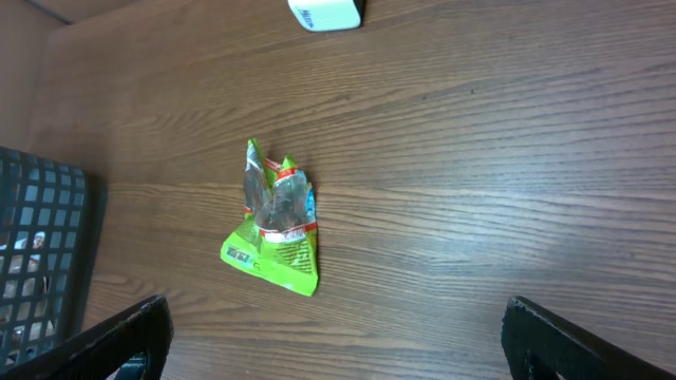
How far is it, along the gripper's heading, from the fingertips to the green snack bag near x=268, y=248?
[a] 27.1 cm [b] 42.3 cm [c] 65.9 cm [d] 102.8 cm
[a]
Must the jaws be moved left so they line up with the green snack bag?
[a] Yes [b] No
[a]
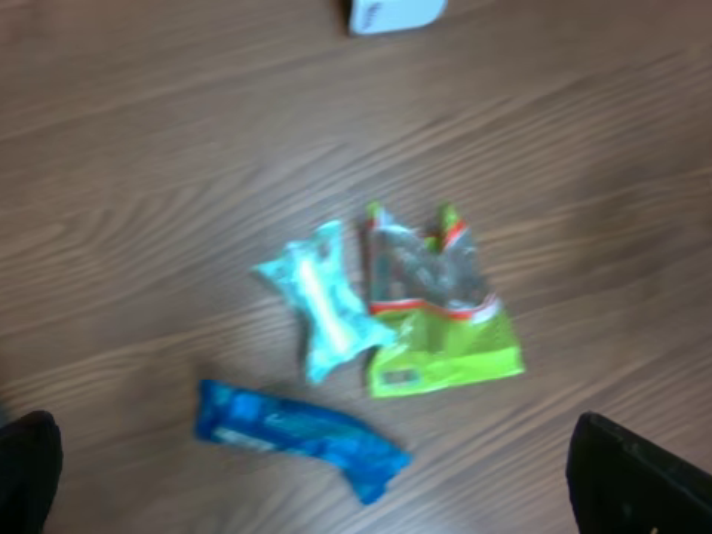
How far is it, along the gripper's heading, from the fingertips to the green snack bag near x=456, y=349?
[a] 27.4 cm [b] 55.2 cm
[a]
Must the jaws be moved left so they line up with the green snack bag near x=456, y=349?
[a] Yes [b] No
[b]
